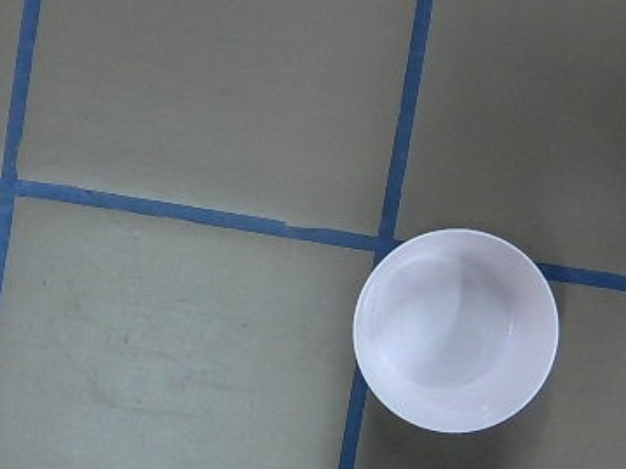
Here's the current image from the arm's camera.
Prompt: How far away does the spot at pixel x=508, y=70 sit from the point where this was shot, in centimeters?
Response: approx. 50.3 cm

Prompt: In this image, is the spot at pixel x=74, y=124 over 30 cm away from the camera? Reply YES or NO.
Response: YES

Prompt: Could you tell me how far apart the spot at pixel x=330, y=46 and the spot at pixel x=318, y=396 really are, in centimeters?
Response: approx. 22.0 cm

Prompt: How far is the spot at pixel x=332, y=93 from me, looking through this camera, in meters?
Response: approx. 0.504 m

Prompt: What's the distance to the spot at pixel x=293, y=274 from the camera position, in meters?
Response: approx. 0.508 m

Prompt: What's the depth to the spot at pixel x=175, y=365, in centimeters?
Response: approx. 51.0 cm

